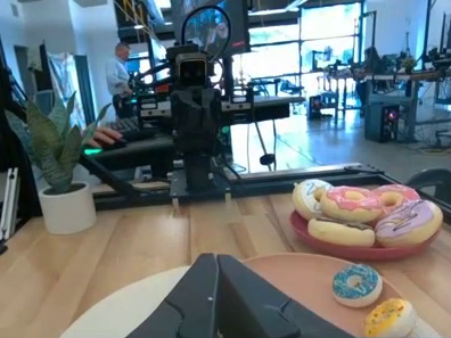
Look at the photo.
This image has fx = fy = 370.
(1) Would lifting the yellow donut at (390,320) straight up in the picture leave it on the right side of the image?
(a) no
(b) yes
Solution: b
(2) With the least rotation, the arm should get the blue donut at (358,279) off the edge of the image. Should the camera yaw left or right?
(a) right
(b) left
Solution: b
